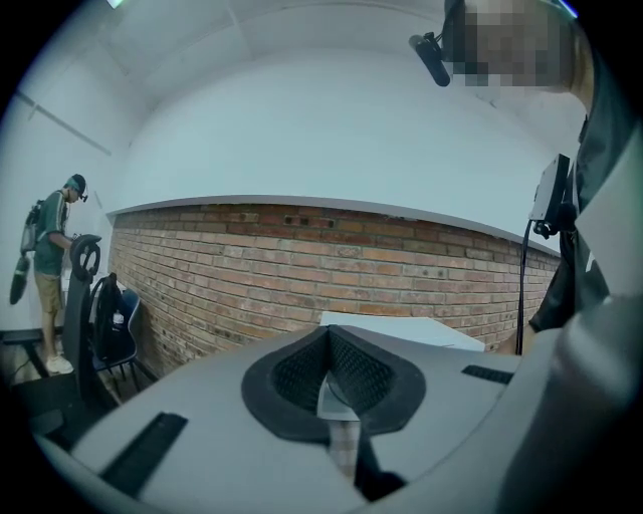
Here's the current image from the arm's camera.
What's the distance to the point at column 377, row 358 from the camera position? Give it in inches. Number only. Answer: 2.5
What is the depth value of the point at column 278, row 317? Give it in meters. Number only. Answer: 0.637
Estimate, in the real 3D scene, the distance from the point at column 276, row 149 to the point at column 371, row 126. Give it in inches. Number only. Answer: 17.6
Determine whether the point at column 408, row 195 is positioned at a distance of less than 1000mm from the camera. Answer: Yes
